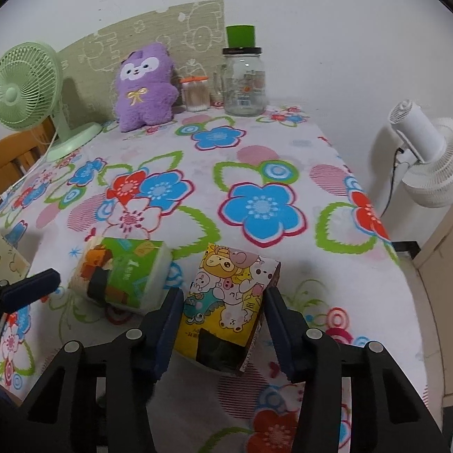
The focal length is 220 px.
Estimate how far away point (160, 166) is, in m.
0.26
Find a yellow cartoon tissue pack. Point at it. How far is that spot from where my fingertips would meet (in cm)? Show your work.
Where the fingertips would meet: at (225, 298), depth ~ 12.9 cm
Yellow cartoon tissue pack: at (222, 312), depth ~ 11.3 cm
Forward = object depth - fingertip depth = 11.3 - 12.9 = -1.6 cm
Right of the fingertips ~ -0.2 cm
Down from the fingertips ~ 0.4 cm
Distance = sqrt(forward**2 + right**2 + down**2) = sqrt((-1.6)**2 + (-0.2)**2 + 0.4**2) = 1.7 cm
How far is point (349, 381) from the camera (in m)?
0.10
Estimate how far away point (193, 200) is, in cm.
21.1
